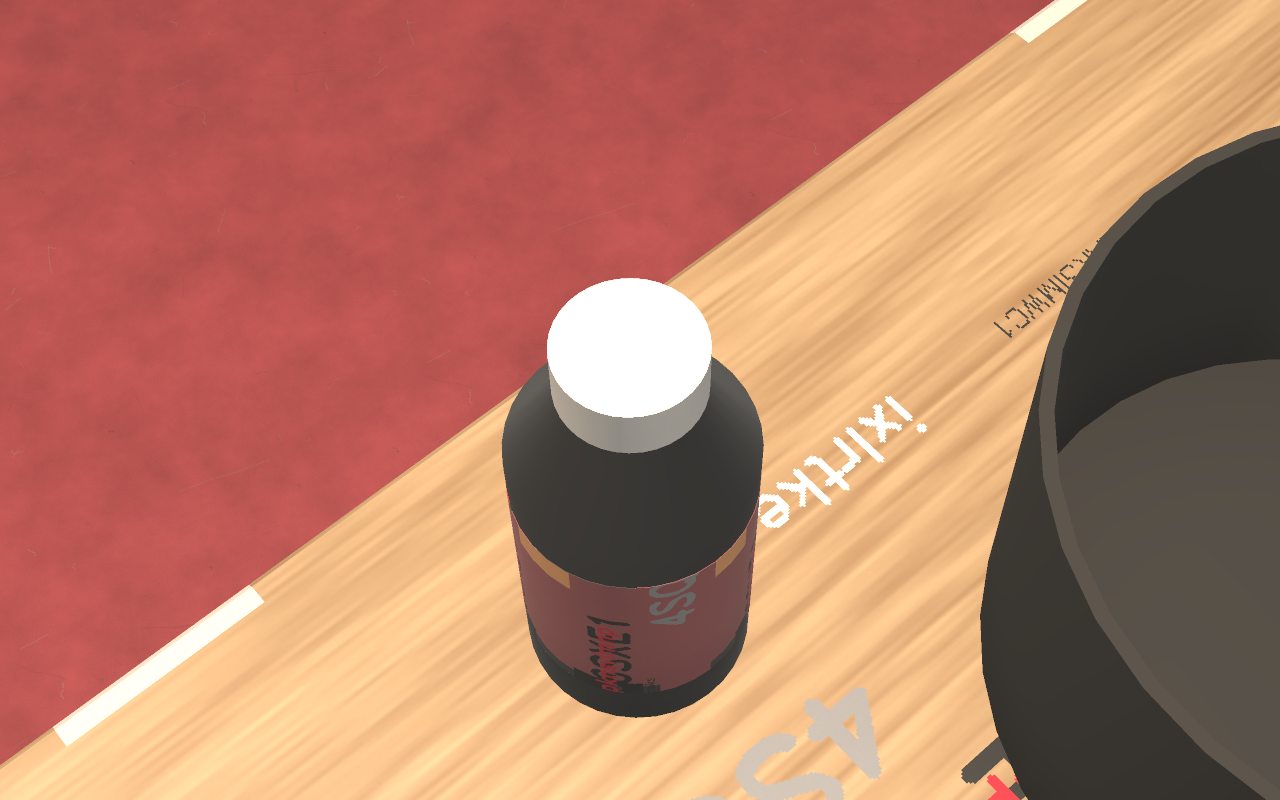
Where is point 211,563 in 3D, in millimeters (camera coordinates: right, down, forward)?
(-297, 113, 1281)

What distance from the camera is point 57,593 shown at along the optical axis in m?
1.271

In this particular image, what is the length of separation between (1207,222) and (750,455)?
122 mm

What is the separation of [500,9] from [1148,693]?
4.227 ft

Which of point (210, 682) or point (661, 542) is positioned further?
point (210, 682)

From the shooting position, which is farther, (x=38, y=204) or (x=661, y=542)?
(x=38, y=204)

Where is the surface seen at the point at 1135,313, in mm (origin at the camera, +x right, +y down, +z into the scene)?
(113, -20, 420)

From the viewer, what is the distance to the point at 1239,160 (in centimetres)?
38.8

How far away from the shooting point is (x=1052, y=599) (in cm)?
35.3

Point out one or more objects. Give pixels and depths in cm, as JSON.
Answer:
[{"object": "bottle", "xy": [634, 501], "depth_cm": 34.7}]

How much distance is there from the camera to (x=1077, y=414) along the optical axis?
443 mm

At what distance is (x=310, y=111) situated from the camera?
1486 millimetres

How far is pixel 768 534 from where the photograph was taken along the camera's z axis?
1.467ft

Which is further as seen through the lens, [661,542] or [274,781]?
[274,781]

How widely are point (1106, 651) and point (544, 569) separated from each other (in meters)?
0.111

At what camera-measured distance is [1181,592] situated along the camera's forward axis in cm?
43.3

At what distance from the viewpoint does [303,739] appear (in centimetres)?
42.2

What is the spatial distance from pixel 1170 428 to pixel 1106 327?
0.186 feet
